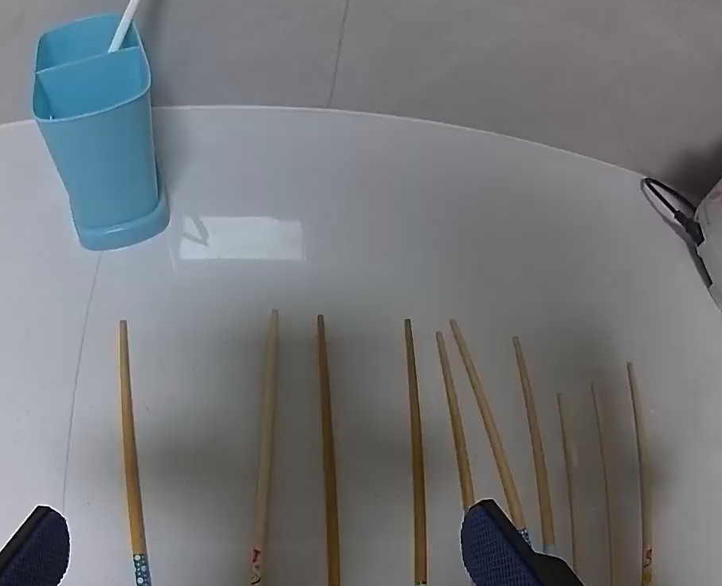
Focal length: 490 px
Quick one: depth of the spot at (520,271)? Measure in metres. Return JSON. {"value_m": 0.425}
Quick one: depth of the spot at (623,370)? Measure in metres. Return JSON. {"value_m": 0.397}
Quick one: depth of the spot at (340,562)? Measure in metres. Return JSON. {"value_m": 0.261}
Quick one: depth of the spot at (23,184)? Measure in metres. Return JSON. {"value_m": 0.368}
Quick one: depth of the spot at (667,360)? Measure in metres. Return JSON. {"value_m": 0.421}
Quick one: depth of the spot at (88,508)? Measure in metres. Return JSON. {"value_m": 0.241}
